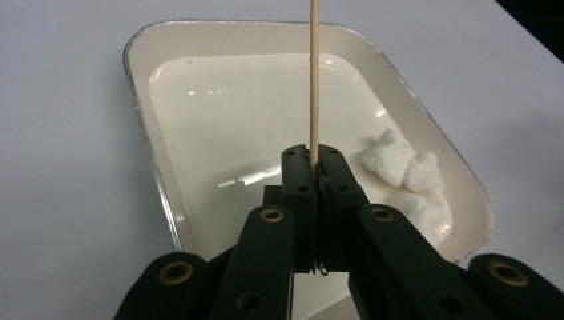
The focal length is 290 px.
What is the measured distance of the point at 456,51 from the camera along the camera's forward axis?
27.0cm

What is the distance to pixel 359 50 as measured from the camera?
192mm

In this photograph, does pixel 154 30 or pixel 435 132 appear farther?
pixel 435 132

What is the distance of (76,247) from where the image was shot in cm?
9.6

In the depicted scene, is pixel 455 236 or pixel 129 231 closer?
pixel 129 231

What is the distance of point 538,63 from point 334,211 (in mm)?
387

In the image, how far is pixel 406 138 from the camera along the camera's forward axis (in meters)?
0.173

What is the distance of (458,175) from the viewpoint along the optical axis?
0.509ft

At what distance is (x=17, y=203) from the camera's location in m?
0.097

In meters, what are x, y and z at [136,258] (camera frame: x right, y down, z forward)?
(-0.051, 0.034, 0.100)

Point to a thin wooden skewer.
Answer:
(314, 74)

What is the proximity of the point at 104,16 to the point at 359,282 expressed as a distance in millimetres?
176

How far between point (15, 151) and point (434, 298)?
13.8cm

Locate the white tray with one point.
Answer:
(142, 94)

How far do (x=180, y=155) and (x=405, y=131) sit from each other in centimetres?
12.9

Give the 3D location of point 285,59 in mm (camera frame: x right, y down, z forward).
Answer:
(2, -62, 178)

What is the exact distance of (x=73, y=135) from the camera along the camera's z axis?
115 mm

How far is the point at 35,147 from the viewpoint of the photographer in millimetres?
108

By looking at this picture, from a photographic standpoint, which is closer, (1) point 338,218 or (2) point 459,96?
(1) point 338,218
